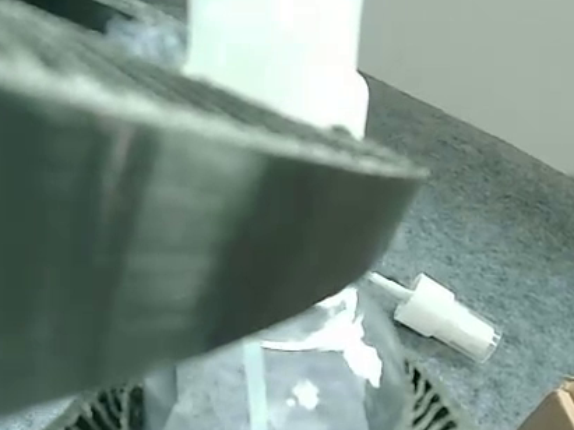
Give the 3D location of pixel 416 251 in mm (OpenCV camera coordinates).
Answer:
(65, 19, 319)

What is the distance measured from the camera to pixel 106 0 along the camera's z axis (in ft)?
0.285

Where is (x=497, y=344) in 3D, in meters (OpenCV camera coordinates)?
(0.094, 0.058, 0.284)

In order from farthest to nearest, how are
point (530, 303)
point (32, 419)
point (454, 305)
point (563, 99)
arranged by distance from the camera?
point (563, 99)
point (530, 303)
point (454, 305)
point (32, 419)

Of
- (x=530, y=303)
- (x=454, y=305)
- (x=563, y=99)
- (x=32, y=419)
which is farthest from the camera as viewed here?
(x=563, y=99)

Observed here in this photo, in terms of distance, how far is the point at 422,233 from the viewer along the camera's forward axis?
33.2 cm

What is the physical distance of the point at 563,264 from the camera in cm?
34.7

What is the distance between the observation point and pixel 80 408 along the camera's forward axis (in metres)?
0.096

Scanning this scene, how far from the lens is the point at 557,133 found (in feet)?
1.378

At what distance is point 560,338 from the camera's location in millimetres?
299

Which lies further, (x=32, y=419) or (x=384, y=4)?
(x=384, y=4)

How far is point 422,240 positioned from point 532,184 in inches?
4.55

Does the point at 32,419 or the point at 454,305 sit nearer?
the point at 32,419

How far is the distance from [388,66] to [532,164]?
118mm

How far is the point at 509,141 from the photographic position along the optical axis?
437mm

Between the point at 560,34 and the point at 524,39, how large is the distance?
0.021 meters

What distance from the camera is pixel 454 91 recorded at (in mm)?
439

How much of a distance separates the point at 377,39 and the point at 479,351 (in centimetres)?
25.8

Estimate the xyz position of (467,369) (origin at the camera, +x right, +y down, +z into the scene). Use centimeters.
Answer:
(7.6, 6.5, 26.6)

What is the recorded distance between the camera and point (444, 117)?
440 millimetres

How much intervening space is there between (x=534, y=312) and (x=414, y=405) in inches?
9.01

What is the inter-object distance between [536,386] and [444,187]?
0.135 metres
